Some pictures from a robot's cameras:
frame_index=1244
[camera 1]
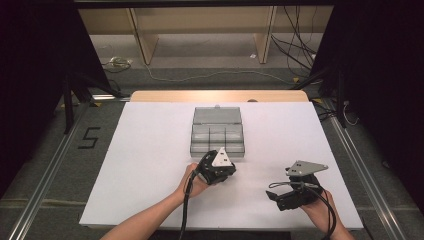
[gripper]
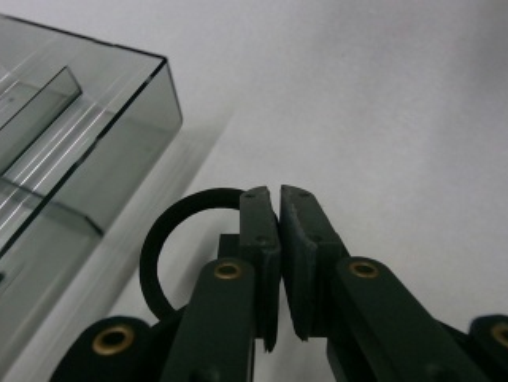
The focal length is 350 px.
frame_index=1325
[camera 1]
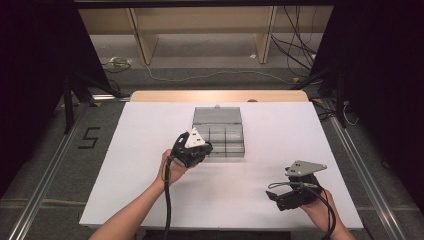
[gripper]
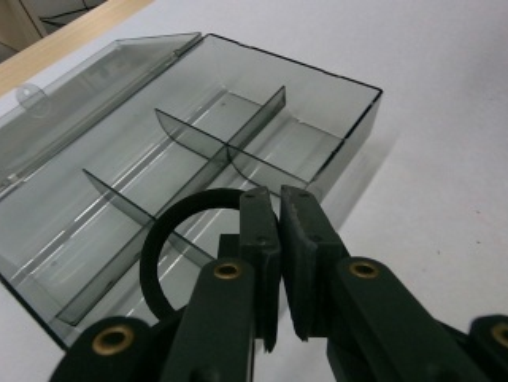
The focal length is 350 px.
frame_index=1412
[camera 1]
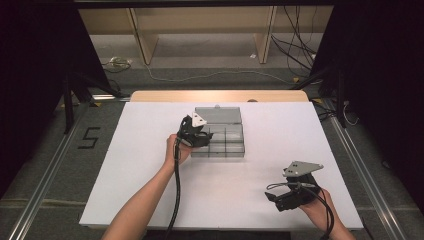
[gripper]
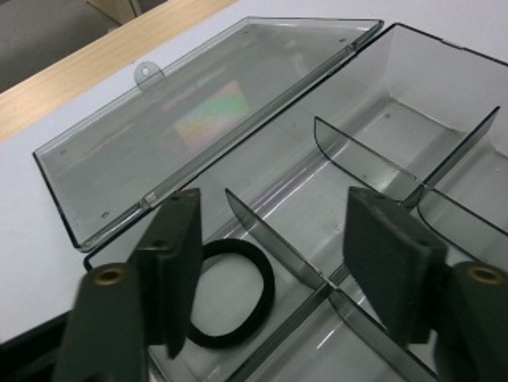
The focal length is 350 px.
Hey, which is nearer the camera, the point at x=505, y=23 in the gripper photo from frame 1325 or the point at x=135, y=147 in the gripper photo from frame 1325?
The point at x=135, y=147 in the gripper photo from frame 1325
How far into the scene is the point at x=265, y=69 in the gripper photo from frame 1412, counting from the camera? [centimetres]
About 24 centimetres
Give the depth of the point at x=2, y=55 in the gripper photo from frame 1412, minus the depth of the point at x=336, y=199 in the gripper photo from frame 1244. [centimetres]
152 centimetres
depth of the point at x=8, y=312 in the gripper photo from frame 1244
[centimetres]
About 10 centimetres
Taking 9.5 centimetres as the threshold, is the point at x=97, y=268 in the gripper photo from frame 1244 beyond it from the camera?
Yes
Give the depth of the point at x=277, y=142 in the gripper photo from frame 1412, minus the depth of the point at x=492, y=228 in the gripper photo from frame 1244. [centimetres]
3 centimetres
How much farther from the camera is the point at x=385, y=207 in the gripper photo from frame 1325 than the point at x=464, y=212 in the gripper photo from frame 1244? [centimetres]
5 centimetres
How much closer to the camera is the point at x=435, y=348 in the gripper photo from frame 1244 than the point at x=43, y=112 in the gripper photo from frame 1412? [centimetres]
23 centimetres
